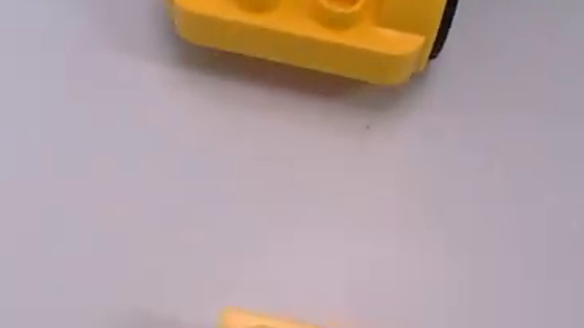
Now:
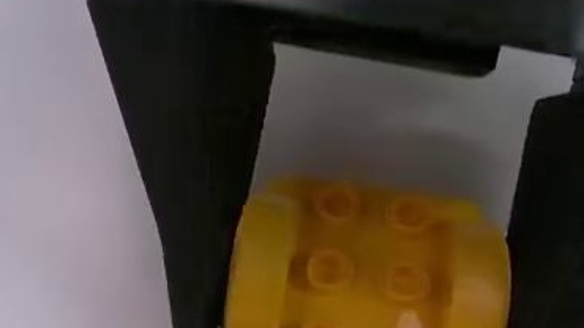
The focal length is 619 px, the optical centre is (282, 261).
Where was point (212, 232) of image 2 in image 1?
out of view
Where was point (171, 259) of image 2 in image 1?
moved
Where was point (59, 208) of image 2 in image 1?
out of view
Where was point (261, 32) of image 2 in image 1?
out of view
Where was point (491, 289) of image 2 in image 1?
moved
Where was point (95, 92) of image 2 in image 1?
out of view
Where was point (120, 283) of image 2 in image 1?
out of view
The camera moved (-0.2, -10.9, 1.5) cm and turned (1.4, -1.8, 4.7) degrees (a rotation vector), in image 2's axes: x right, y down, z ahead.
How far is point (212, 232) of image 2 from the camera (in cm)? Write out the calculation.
Same point in image 1: out of view, so can't triangulate
Depth by eye ~ 11.7 cm
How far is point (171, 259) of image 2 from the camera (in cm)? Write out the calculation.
Same point in image 1: it moved, so can't triangulate
Depth by eye ~ 12.0 cm
